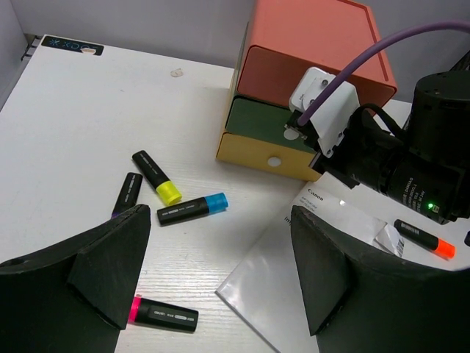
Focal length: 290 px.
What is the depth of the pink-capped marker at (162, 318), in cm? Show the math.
True size: about 2.8 cm
Opposite edges: (161, 328), (165, 303)
Size in the image = sqrt((165 - 161)^2 + (328 - 303)^2) = 25 px
Distance = focal length * true size / size in the image = 290 * 2.8 / 25 = 32.5 cm
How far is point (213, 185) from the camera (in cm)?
47.0
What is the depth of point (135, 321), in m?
0.333
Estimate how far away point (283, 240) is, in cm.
44.3
